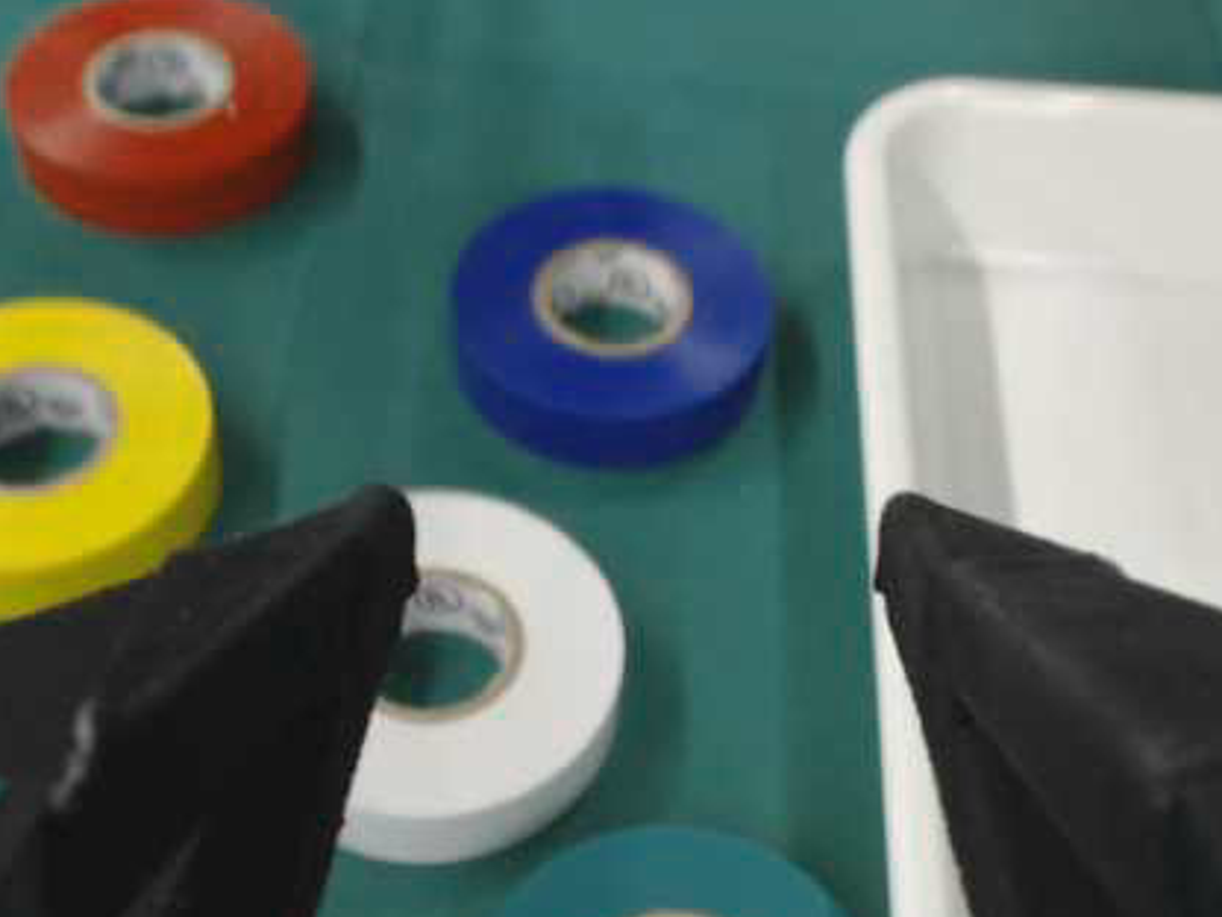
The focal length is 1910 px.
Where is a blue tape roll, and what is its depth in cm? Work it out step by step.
Location: (586, 401)
Opposite edges: (453, 327), (771, 327)
Size in the image = 771 - 453 = 318 px
Real size ~ 7.2 cm
Distance from the camera = focal length * real size / size in the image = 1910 * 7.2 / 318 = 43.2 cm
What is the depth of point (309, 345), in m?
0.447
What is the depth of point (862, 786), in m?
0.380
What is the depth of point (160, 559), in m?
0.396
